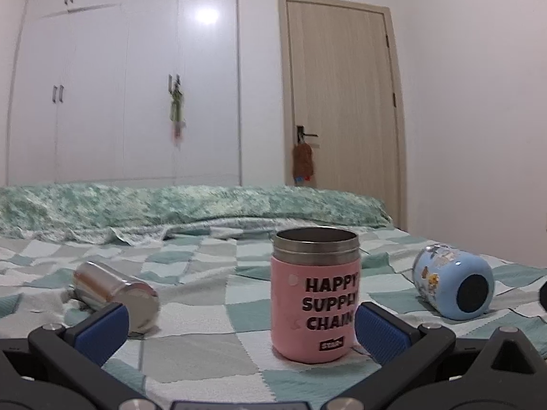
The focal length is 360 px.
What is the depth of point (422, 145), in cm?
222.5
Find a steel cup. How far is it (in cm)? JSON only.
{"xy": [115, 292], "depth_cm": 36.0}
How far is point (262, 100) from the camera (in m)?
2.309
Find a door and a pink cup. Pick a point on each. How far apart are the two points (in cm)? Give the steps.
Door: at (344, 90), depth ≈ 234.9 cm
Pink cup: at (313, 300), depth ≈ 27.8 cm
Offset across the image ≈ 117.3 cm
Depth offset = 234.9 - 27.8 = 207.1 cm
Straight-line distance = √(offset across the image² + depth offset²) = √(117.3² + 207.1²) = 238.0 cm
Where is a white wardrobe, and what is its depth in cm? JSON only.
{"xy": [130, 67], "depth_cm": 222.0}
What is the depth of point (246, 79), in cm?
229.1
